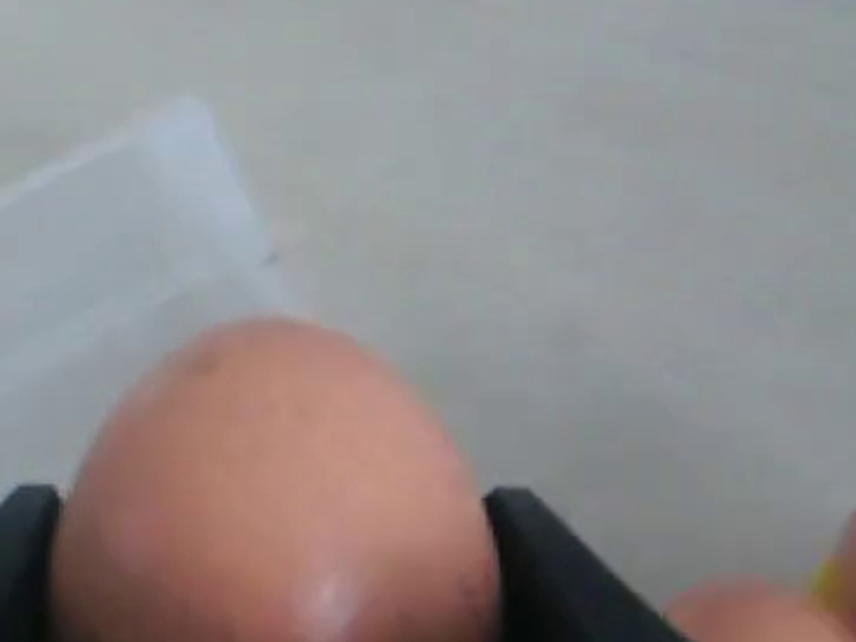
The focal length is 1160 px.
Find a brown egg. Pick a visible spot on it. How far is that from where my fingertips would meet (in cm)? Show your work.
Where the fingertips would meet: pixel (274, 570), depth ≈ 12.0 cm
Brown egg: pixel (274, 562), depth ≈ 8.9 cm
Forward = object depth - fingertip depth = 8.9 - 12.0 = -3.1 cm
Right of the fingertips ≈ 0.0 cm
Down from the fingertips ≈ -0.9 cm
Straight-line distance = √(forward² + right² + down²) = √((-3.1)² + 0.0² + (-0.9)²) = 3.2 cm
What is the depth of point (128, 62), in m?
0.60
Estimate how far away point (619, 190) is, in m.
0.41
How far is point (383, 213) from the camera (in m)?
0.44
